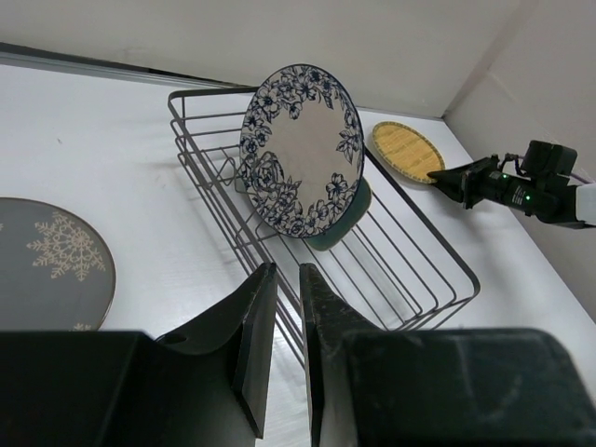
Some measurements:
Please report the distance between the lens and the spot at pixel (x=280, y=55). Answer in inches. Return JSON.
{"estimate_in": 28.0}

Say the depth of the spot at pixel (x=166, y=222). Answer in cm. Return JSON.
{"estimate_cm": 46.9}

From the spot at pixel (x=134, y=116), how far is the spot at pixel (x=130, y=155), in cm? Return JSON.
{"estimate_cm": 8.4}

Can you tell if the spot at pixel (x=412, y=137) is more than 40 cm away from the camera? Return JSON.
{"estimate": true}

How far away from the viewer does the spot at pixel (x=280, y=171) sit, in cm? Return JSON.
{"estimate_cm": 49.3}

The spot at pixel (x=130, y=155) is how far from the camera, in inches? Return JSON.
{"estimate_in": 20.2}

